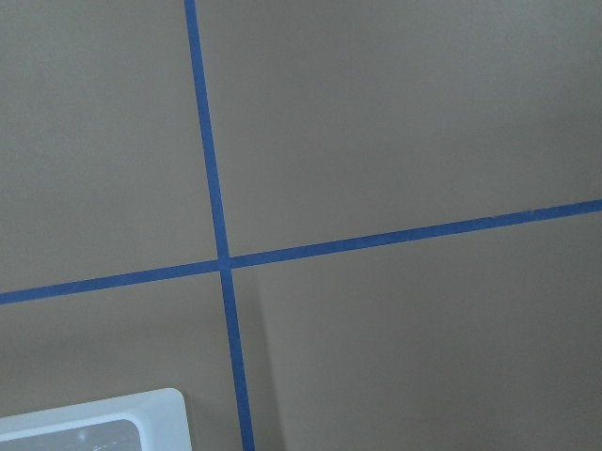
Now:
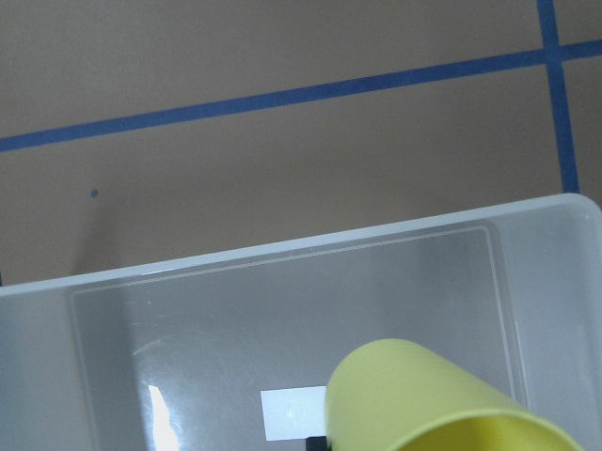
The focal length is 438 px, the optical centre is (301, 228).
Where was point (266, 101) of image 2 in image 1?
[36, 291]
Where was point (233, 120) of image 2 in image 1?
[11, 306]
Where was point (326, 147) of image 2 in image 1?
[78, 329]
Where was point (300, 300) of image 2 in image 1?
out of view
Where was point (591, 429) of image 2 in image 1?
out of view
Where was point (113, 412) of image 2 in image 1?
out of view
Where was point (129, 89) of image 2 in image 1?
out of view
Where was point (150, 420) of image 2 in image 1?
out of view
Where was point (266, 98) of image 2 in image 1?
[36, 289]
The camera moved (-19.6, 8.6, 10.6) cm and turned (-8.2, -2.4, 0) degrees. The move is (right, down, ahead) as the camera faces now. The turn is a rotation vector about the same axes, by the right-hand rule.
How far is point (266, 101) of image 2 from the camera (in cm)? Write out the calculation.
In image 1: (36, 291)
Lens distortion: small
With the camera's turn undone = (36, 291) rotated by (8.2, 2.4, 0) degrees = (63, 227)
Parallax in x = 63 - 266 = -203 px
Pixels from centre = 63 - 301 = -238 px
Depth = (focal length · move right - pixels from centre · move ahead) / parallax = (438 · (-19.6) - (-238) · 10.6) / (-203) = (-8584.8 - (-2522.8)) / (-203) = -6062 / (-203) = 29.9 cm
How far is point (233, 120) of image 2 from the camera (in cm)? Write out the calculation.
In image 1: (11, 306)
Lens distortion: small
With the camera's turn undone = (11, 306) rotated by (8.2, 2.4, 0) degrees = (41, 241)
Parallax in x = 41 - 233 = -192 px
Pixels from centre = 41 - 301 = -260 px
Depth = (focal length · move right - pixels from centre · move ahead) / parallax = (438 · (-19.6) - (-260) · 10.6) / (-192) = (-8584.8 - (-2756)) / (-192) = -5828.8 / (-192) = 30.4 cm
